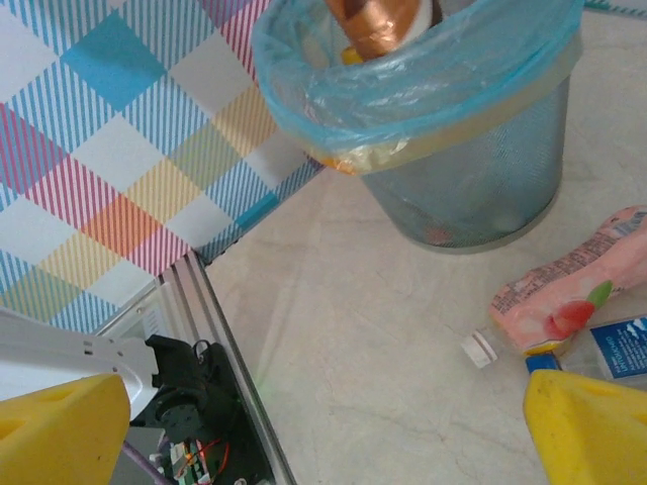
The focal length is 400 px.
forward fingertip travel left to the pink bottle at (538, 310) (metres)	0.209
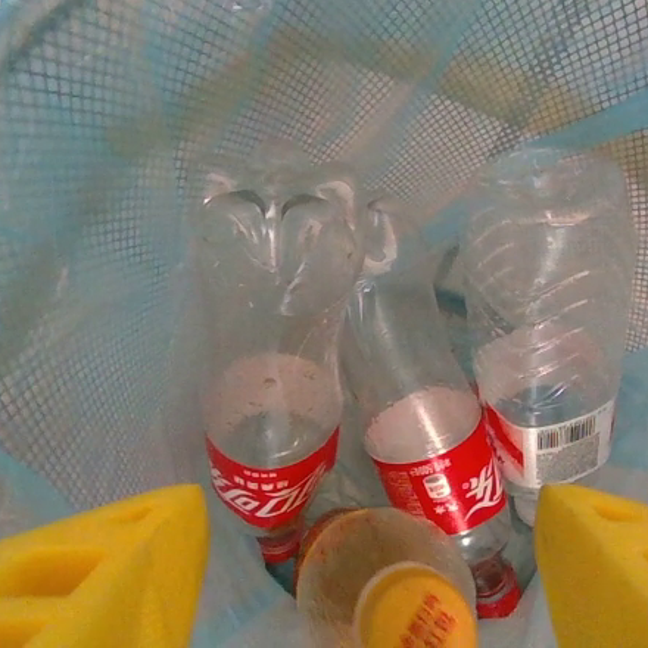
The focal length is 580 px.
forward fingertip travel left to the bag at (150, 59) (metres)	0.088
